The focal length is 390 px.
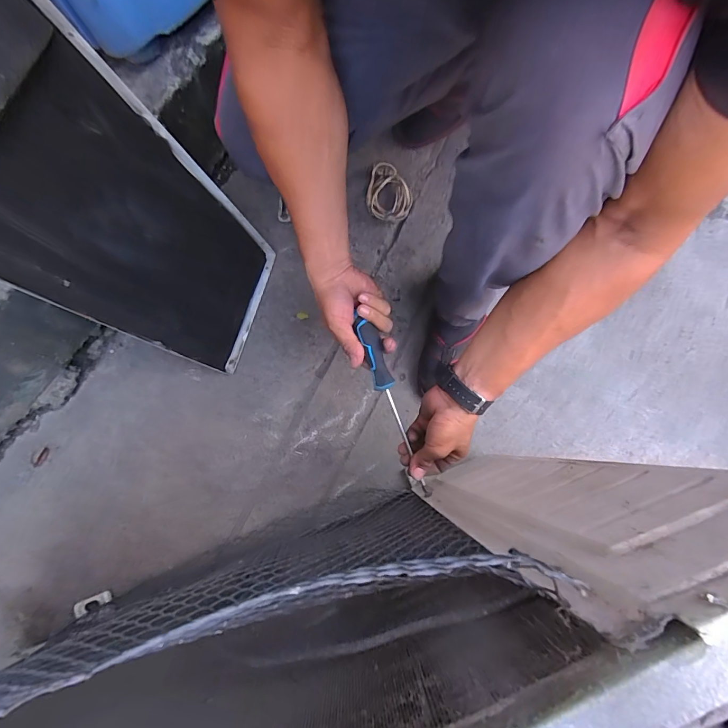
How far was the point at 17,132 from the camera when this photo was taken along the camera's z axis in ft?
1.134

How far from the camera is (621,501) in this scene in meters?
0.234

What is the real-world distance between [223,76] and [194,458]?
548 mm

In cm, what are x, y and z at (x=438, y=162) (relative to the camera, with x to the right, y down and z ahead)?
(13.7, -37.3, 71.3)

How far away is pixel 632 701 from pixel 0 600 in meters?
0.839

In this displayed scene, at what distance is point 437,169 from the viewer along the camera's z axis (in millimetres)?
714

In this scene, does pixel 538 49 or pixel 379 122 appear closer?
pixel 538 49

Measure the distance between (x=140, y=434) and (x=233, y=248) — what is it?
0.349 metres

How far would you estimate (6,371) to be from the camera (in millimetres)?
567

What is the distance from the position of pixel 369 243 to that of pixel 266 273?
20.1 centimetres

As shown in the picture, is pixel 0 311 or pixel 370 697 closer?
pixel 370 697

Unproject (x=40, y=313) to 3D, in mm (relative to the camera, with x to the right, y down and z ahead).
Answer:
(-465, -72, 561)

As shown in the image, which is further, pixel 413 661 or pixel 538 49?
pixel 538 49

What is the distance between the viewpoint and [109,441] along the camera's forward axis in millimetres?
660

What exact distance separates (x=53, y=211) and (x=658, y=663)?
0.545 m

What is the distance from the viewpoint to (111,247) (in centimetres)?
45.4

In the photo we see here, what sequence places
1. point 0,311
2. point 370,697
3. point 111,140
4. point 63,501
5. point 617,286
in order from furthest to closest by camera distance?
point 63,501
point 0,311
point 111,140
point 617,286
point 370,697

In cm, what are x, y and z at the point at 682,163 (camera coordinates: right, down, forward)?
(21.3, -13.4, 25.6)

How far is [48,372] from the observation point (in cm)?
63.6

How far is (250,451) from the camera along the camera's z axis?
0.660 meters

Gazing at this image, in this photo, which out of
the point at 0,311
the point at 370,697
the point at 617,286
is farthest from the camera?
the point at 0,311

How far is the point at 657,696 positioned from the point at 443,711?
71 mm

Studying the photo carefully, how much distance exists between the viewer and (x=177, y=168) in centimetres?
51.3
